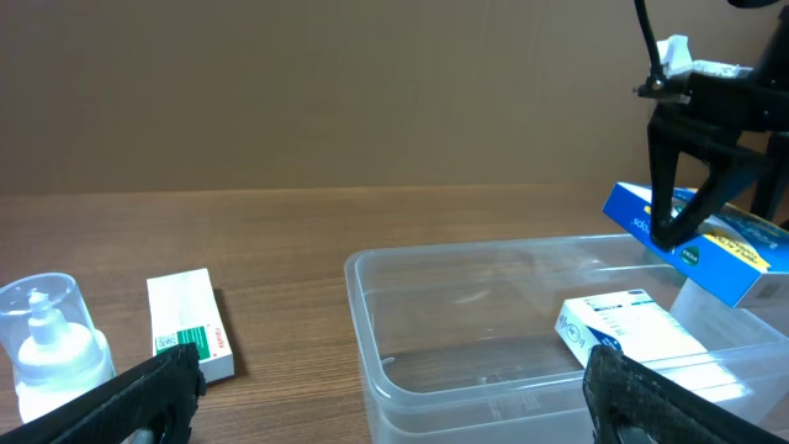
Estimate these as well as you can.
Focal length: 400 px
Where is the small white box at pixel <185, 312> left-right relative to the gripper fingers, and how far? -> left: 0.169 m
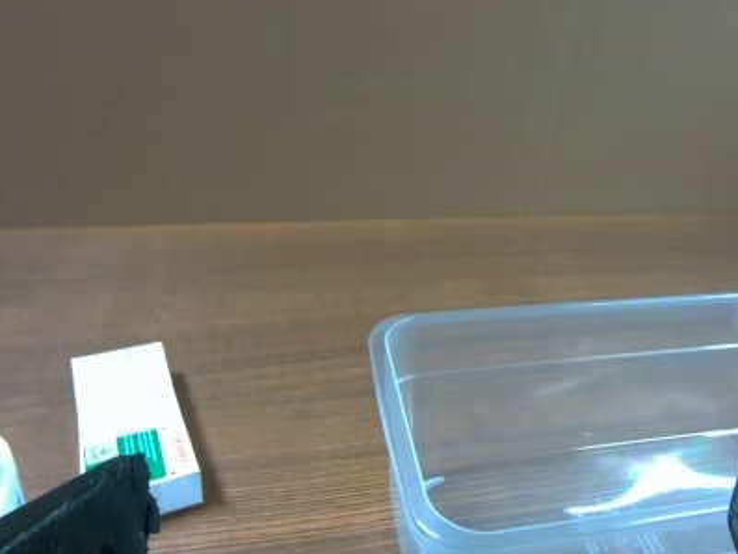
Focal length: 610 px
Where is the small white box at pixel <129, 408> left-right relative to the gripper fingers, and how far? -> left: 0.169 m
